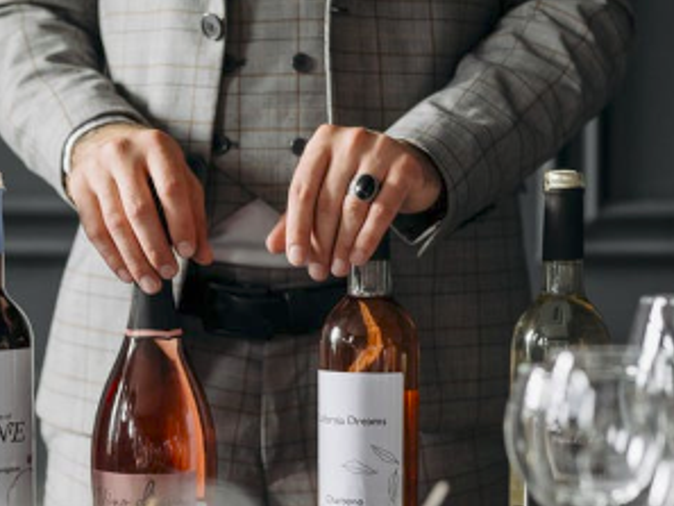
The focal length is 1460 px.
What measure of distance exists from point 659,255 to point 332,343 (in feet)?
4.28

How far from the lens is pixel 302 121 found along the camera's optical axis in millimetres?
1349

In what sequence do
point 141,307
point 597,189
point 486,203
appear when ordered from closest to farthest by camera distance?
point 141,307, point 486,203, point 597,189

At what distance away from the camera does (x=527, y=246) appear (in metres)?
2.17

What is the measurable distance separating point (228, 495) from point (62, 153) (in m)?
0.34

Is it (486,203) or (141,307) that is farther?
(486,203)

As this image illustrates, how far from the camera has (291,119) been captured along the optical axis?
135 centimetres

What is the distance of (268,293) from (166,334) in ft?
0.92

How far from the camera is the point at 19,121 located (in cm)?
130

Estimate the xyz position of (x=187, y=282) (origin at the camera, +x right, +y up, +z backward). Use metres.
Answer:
(-0.13, -0.03, -1.28)

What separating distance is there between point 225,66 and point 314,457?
37 cm

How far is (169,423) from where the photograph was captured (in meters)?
1.02

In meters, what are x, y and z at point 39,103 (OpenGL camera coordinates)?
(-0.25, 0.13, -1.29)

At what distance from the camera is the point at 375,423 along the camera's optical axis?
90 cm

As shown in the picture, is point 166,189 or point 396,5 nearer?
point 166,189

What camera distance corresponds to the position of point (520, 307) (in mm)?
1448

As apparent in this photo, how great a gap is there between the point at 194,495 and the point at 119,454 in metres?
0.12

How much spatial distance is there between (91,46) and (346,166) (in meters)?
0.50

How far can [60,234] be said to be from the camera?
227cm

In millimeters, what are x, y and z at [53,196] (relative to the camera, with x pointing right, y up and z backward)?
(-429, 85, -2265)

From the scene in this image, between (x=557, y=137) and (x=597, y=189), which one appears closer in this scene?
(x=557, y=137)

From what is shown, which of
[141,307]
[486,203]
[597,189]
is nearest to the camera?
[141,307]

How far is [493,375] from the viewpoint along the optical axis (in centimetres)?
137
